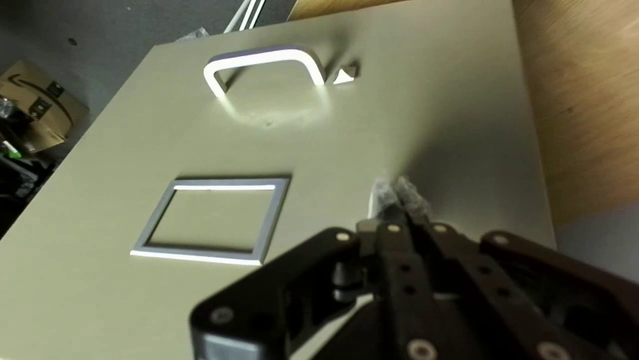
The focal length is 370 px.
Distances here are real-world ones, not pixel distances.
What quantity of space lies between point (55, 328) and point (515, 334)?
33.1 centimetres

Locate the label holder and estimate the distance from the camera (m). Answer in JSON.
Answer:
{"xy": [269, 220], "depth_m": 0.281}

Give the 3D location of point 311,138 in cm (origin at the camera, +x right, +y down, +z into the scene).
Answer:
(-1.0, -3.8, 32.6)

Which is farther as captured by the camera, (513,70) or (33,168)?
(33,168)

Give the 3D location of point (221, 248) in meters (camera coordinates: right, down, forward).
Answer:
(-0.078, 0.052, 0.281)

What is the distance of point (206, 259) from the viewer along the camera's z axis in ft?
0.910

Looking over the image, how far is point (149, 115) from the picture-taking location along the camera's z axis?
0.435 m

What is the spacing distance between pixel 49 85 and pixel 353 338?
114.78 inches

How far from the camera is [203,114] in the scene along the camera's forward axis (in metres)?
0.402

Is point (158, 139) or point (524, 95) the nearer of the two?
point (524, 95)

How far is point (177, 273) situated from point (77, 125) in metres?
2.733

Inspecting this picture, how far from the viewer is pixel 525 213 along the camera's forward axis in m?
0.224

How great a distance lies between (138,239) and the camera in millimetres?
313

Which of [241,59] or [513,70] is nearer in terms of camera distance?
[513,70]

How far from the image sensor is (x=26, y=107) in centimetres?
220.2

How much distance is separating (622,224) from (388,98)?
574 millimetres

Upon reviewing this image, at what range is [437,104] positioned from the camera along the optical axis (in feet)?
0.996

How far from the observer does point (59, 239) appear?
345 mm

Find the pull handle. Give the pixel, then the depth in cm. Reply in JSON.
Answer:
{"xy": [259, 57], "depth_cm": 36.6}
